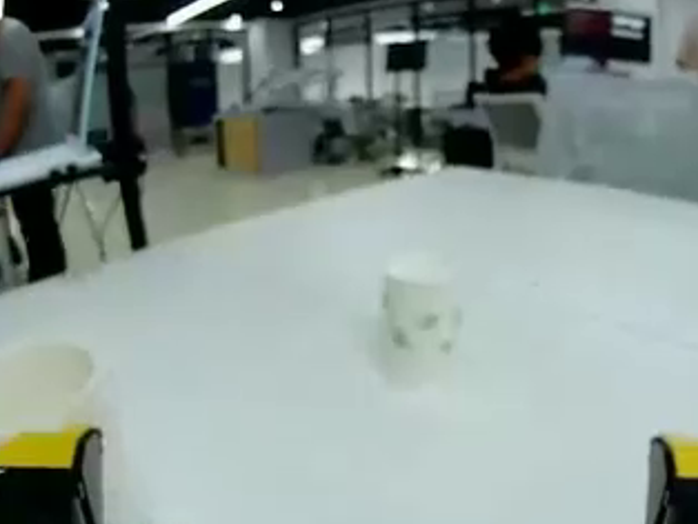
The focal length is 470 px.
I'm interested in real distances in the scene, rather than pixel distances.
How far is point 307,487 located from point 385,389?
0.350 ft

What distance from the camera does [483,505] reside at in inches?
8.79

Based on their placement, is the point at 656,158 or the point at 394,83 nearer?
the point at 656,158

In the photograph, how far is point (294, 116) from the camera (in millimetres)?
5430

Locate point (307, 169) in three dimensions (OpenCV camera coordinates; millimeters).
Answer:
(-498, -1106, 5588)

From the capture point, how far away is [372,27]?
17.643 ft

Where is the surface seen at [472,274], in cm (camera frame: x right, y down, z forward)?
(14.1, 1.5, 52.9)

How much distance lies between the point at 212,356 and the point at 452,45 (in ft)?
19.37

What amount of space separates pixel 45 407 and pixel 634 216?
2.785 ft

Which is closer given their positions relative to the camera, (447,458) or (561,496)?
(561,496)

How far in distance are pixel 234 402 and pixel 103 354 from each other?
6.17 inches

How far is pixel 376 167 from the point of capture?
5.40 metres

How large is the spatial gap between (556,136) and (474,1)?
16.594 ft

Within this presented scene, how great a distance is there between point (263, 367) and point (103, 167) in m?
0.42

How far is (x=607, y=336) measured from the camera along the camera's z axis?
0.37 meters

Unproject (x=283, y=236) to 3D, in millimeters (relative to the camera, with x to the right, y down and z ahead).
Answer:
(-98, -38, 698)

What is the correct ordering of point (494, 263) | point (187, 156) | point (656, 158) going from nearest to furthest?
point (494, 263)
point (656, 158)
point (187, 156)

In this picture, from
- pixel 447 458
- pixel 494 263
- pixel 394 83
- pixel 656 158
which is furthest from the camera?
pixel 394 83

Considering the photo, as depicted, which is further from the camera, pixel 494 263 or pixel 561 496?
pixel 494 263

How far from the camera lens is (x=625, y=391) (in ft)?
0.97

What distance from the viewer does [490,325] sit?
1.357ft

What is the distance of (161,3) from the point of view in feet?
17.20

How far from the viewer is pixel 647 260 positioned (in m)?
0.53
